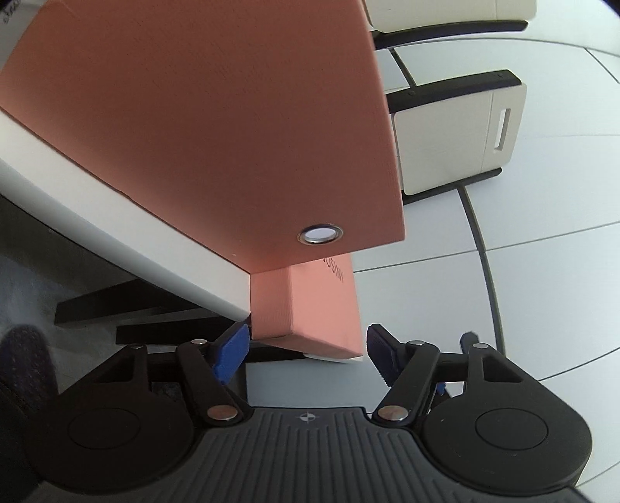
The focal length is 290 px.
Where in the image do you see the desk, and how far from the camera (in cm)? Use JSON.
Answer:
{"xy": [128, 248], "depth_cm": 11.8}

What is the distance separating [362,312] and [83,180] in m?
0.68

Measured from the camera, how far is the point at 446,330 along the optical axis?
63.1 centimetres

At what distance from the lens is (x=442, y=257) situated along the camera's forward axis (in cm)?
69.2

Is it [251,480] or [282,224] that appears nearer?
[251,480]

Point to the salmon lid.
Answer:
(310, 309)

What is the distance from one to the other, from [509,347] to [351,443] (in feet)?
2.38

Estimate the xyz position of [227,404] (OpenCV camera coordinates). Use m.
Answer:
(-0.020, 0.036, 0.064)

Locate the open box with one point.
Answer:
[216, 128]

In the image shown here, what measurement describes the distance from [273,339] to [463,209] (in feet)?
2.33

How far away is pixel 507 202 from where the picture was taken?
673mm

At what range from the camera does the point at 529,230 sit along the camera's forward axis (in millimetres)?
628

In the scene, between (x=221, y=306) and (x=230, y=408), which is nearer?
(x=230, y=408)

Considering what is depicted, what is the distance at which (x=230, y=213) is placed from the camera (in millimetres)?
138

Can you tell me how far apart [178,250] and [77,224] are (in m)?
0.06

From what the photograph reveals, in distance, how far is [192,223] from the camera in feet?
0.47

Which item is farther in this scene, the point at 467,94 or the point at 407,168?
the point at 407,168

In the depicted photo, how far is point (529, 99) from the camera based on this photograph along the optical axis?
2.453ft

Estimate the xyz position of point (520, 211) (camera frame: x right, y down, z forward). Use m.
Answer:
(0.602, -0.139, 0.652)

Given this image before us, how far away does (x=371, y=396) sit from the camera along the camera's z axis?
2.173 feet
